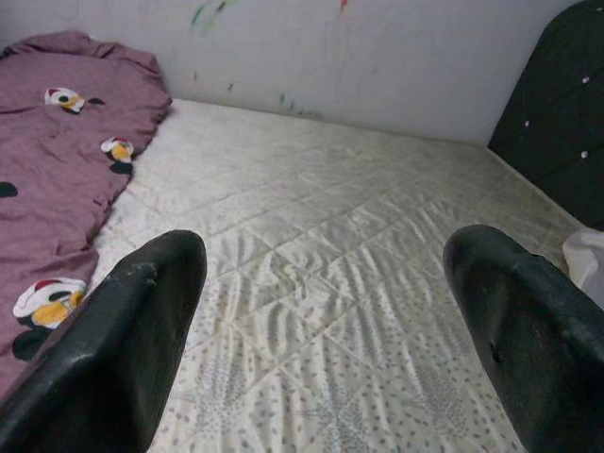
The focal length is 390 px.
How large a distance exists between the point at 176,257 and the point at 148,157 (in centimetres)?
93.0

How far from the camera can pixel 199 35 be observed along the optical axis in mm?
1212

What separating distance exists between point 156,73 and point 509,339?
1.332 metres

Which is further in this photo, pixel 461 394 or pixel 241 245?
pixel 241 245

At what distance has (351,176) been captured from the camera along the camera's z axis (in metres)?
1.058

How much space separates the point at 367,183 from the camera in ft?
3.429

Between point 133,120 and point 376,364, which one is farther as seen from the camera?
point 133,120

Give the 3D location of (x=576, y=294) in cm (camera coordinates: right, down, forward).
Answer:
(4.6, 1.2, 6.4)

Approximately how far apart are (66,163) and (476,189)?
108.0 cm

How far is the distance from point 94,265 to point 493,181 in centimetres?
115.1

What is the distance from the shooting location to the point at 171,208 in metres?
0.780

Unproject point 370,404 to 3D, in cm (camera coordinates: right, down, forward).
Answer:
(8.8, 23.3, 50.2)

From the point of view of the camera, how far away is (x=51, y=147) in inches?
32.33

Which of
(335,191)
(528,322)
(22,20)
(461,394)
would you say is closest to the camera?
(528,322)

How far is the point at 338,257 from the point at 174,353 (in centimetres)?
67.6

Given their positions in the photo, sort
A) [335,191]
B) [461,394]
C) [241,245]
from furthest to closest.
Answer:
[335,191] > [241,245] > [461,394]

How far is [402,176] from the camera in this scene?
1.128m

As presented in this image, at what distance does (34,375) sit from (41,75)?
1250 mm

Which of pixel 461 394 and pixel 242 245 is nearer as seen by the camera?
pixel 461 394

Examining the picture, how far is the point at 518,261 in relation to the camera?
0.073m

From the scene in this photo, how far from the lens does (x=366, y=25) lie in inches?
49.05

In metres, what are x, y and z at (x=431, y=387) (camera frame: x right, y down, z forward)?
(0.182, 0.227, 0.542)

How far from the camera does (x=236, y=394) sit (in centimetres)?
47.9
